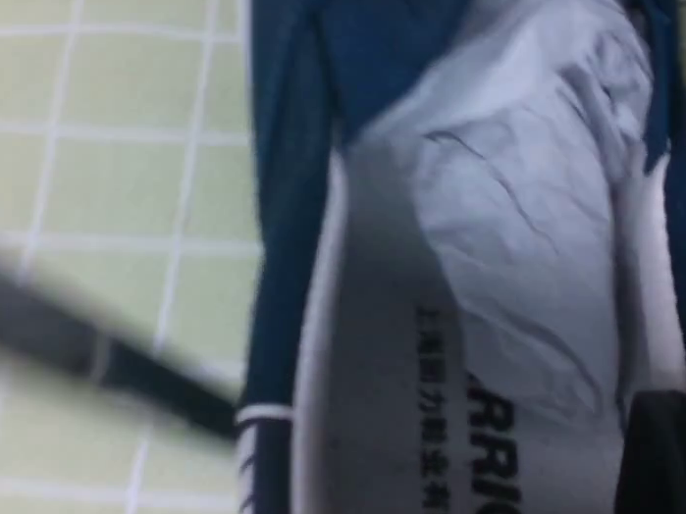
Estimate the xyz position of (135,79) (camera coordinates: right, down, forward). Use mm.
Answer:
(-73, -63, 314)

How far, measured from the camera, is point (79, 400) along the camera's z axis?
0.27 metres

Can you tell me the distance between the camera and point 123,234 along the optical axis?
0.29 meters

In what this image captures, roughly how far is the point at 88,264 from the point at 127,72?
0.241ft

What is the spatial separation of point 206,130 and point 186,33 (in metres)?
0.04

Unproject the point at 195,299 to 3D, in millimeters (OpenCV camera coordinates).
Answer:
(-47, 14, 282)

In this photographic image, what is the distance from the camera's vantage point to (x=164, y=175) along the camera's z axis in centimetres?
29.9

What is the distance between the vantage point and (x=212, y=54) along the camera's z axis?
0.31m

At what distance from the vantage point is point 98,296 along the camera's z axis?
0.932 ft

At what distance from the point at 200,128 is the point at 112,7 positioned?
6.4 cm

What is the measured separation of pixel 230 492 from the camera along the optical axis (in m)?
0.26

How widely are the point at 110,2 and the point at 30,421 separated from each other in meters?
0.15

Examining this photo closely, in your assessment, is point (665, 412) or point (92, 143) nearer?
point (665, 412)

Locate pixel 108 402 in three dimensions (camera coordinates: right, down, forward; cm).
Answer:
(-7.1, 4.4, 27.2)

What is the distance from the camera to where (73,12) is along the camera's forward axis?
0.33 meters

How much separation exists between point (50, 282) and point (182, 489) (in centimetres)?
8.0

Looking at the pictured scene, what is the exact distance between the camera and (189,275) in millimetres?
285

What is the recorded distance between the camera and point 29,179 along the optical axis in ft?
0.99

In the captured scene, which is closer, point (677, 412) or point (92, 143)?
point (677, 412)
